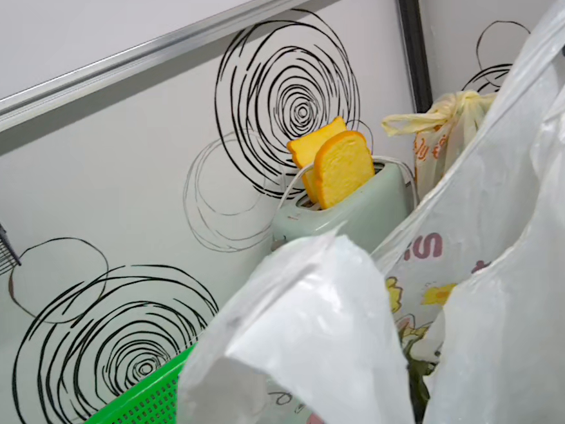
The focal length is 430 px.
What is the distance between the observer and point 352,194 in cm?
64.1

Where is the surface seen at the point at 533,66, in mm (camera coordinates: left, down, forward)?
(-145, -78, 240)

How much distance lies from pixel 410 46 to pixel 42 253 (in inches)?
30.82

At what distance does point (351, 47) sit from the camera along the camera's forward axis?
34.45 inches

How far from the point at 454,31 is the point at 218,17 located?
0.489m

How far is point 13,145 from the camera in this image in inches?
23.32

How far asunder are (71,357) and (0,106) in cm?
33.5

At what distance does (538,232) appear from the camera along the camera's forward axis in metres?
0.223

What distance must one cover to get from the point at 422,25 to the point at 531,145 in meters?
0.763

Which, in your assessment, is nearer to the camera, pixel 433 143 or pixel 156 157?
pixel 433 143

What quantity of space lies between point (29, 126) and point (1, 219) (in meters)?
0.117

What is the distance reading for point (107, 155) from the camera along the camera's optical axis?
2.149 ft

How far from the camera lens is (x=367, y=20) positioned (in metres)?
0.887

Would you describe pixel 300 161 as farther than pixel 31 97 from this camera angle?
Yes

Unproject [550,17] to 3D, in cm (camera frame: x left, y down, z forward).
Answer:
(-15.6, -10.5, 24.3)

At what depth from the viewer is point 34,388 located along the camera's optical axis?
635 mm

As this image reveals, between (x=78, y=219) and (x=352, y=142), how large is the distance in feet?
1.322

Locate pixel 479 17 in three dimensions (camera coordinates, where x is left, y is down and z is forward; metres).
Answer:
(-0.378, -0.344, 0.813)

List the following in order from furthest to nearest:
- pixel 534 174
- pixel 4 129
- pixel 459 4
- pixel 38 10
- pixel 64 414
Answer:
pixel 459 4 → pixel 64 414 → pixel 38 10 → pixel 4 129 → pixel 534 174

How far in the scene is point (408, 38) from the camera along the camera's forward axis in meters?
0.933

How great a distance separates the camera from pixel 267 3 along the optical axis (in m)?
0.714

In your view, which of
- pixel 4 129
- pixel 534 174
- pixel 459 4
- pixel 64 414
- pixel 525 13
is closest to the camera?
pixel 534 174

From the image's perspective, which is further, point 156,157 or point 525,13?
point 525,13
